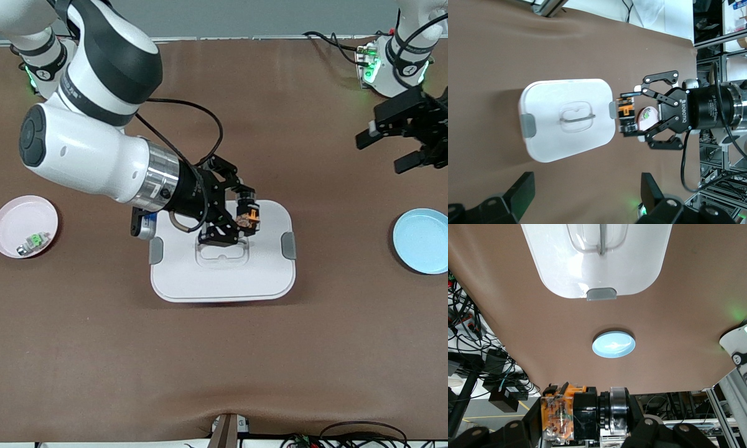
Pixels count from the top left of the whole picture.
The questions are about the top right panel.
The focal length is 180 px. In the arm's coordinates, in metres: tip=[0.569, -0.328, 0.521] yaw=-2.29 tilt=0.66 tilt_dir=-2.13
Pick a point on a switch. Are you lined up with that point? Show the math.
Switch: pixel (626, 112)
Where the gripper would land if lowered vertically: (497, 136)
Offset right in the image ≈ 0.133 m
Offset up in the image ≈ 0.065 m
Image right, in the arm's axes = (cos(yaw), sin(yaw)) = (cos(-2.29), sin(-2.29)) = (-0.659, -0.752)
Image up, in the arm's axes = (-sin(yaw), cos(yaw)) = (0.752, -0.659)
Move = offset right × image right + offset up × image up = 0.133 × (-0.659, -0.752) + 0.065 × (0.752, -0.659) = (-0.039, -0.143) m
Goal = tip + move = (0.569, -0.328) + (-0.039, -0.143) = (0.530, -0.471) m
Length of the move = √((-0.039)² + (-0.143)²) = 0.148 m
Lined up (within 0.02 m)? 0.148 ≥ 0.02, so no
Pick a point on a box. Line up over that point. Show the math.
Box: pixel (567, 119)
Where the gripper would land if lowered vertically: (497, 136)
Offset right in the image ≈ 0.170 m
Offset up in the image ≈ 0.050 m
Image right, in the arm's axes = (cos(yaw), sin(yaw)) = (cos(-2.29), sin(-2.29)) = (-0.659, -0.752)
Image up, in the arm's axes = (-sin(yaw), cos(yaw)) = (0.752, -0.659)
Move = offset right × image right + offset up × image up = 0.170 × (-0.659, -0.752) + 0.050 × (0.752, -0.659) = (-0.074, -0.161) m
Goal = tip + move = (0.569, -0.328) + (-0.074, -0.161) = (0.495, -0.489) m
Length of the move = √((-0.074)² + (-0.161)²) = 0.177 m
Already lined up (within 0.02 m)? 0.177 ≥ 0.02, so no
